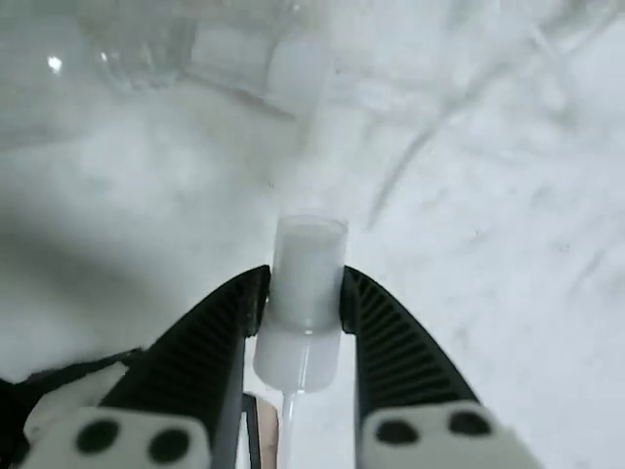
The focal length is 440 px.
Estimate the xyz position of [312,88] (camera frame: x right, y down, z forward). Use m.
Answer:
(-0.003, -0.050, 0.149)

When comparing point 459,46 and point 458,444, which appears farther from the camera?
point 459,46

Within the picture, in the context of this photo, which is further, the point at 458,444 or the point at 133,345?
the point at 133,345

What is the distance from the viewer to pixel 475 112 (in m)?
0.149

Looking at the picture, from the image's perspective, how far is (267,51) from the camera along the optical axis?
14.5cm

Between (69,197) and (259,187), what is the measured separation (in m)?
0.070

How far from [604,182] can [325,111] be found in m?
0.103

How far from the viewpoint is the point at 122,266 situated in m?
0.178

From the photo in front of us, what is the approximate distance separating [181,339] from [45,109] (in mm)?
107

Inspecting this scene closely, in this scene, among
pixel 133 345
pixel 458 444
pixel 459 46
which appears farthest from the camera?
pixel 133 345

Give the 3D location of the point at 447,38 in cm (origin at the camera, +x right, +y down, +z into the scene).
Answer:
(4.0, -6.2, 14.0)

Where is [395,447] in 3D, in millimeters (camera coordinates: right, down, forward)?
(12, 35, 74)

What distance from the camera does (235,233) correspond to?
173 millimetres

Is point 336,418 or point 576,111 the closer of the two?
point 576,111

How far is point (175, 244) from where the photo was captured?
17.6 cm

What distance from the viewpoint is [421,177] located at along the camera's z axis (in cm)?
15.9

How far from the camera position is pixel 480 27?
138 mm

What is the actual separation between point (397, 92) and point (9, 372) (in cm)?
20.8

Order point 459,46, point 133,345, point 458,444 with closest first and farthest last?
point 458,444, point 459,46, point 133,345

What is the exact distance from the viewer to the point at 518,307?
0.184 meters

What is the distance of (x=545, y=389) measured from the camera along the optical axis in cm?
20.4

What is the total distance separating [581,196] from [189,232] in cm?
14.8

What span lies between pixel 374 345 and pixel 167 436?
4.7 centimetres
